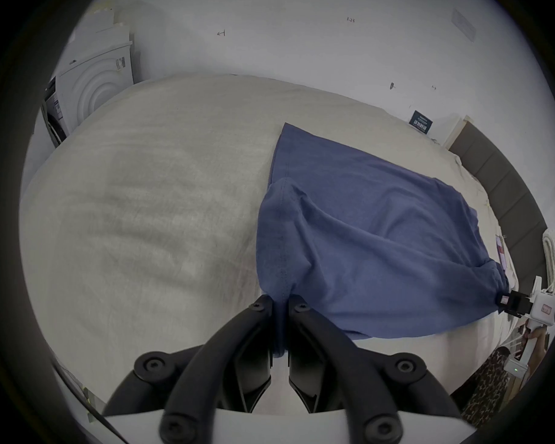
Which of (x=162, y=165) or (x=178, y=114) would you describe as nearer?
(x=162, y=165)

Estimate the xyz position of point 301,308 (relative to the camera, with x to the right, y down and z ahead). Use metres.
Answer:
(0.013, 0.048, 0.087)

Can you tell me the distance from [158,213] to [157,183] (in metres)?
0.055

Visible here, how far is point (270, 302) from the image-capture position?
0.315 ft

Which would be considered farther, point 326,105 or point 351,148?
point 326,105

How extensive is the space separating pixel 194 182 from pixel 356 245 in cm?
22.1

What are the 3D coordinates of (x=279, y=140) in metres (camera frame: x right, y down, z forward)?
(0.003, -0.144, 0.282)

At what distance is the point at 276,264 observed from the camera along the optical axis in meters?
0.126

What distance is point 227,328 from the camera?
0.224ft

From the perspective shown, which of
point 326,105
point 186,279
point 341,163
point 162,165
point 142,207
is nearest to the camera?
point 186,279

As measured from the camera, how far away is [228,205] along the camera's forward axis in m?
0.197

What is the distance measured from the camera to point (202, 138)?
264 millimetres

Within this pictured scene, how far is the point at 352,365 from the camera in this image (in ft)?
0.142

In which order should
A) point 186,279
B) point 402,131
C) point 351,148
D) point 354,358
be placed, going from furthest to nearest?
point 402,131 → point 351,148 → point 186,279 → point 354,358

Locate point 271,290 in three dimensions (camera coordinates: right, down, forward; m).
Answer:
(-0.004, 0.048, 0.115)

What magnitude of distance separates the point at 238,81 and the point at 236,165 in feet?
1.940

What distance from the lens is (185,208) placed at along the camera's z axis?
186 millimetres

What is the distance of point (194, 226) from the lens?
6.95 inches

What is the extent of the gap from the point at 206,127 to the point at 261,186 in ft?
0.635

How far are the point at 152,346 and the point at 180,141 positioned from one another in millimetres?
305

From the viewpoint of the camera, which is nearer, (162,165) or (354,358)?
(354,358)

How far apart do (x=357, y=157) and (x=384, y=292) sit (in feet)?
0.795

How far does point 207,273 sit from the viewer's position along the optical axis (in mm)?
152
